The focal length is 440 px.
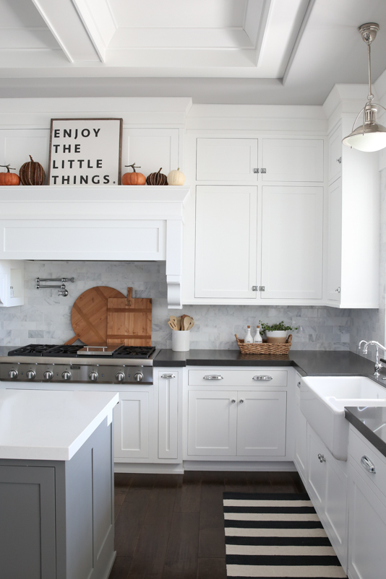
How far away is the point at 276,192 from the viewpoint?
359 centimetres

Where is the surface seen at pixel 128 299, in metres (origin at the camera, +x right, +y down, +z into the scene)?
(-0.56, 0.09, 3.85)

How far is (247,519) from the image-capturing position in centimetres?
271

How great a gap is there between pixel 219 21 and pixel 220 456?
305 cm

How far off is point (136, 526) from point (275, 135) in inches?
120

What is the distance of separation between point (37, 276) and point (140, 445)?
68.8 inches

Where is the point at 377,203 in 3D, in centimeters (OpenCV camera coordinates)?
(137, -63, 319)

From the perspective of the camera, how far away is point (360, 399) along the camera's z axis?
2.45m

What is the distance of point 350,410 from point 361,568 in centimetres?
66

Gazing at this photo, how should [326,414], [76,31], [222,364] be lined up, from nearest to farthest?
[326,414] < [76,31] < [222,364]

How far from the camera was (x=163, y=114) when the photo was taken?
3.51 meters

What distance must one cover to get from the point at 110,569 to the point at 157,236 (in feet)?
7.22

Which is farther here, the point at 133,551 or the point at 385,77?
the point at 385,77

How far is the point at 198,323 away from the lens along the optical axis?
12.7 feet

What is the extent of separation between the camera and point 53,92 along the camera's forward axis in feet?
11.3

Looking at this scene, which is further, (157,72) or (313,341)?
(313,341)

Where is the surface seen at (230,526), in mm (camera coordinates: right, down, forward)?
(227, 1441, 2632)

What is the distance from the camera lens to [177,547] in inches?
96.4

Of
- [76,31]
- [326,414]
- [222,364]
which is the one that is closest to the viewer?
[326,414]

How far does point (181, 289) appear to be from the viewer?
3549mm

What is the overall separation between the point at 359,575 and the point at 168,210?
8.48 feet

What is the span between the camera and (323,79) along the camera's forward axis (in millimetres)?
3070

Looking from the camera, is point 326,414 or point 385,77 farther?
point 385,77
